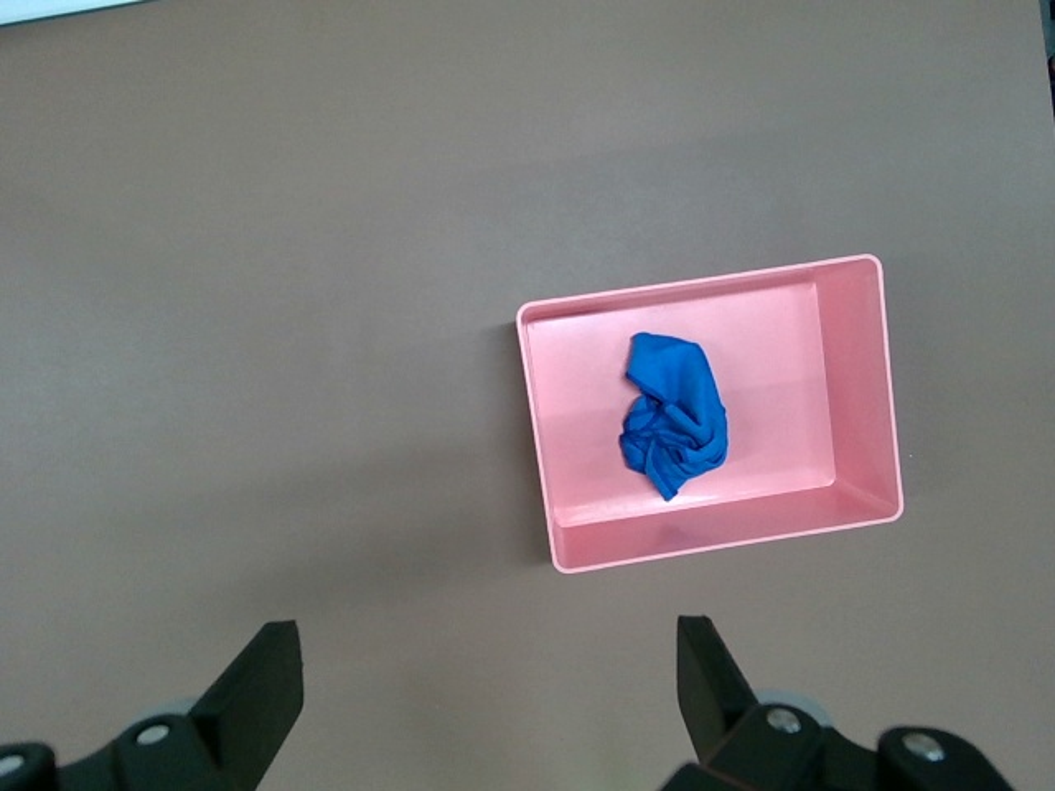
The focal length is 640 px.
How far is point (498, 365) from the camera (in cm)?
63.9
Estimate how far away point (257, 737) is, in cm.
12.6
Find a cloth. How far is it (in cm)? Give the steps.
Location: (673, 416)
Endpoints: (668, 500), (684, 341)
Size in the image = sqrt((684 - 668)^2 + (500 - 341)^2) = 160 px
Physical size: about 15.8 cm
Distance from the camera = focal length * physical size / size in the image = 640 * 15.8 / 160 = 63.2 cm
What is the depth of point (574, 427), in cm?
64.9
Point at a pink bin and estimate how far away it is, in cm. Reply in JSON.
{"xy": [554, 445], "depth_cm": 65.1}
